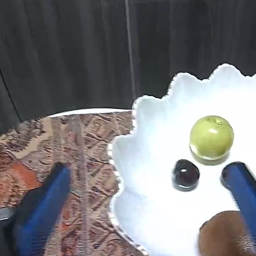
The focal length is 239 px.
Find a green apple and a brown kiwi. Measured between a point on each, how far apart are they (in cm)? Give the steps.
Green apple: pixel (211, 137), depth ~ 22.9 cm
Brown kiwi: pixel (227, 250), depth ~ 13.5 cm
Offset across the image ~ 6.7 cm
Depth offset = 22.9 - 13.5 = 9.4 cm
Straight-line distance = sqrt(offset across the image**2 + depth offset**2) = sqrt(6.7**2 + 9.4**2) = 11.5 cm
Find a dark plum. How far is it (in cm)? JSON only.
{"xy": [185, 174], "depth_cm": 21.6}
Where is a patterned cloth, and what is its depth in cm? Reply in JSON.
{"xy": [60, 149], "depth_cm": 27.8}
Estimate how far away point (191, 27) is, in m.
0.619
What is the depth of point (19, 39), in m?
0.563
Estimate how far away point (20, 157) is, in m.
0.262
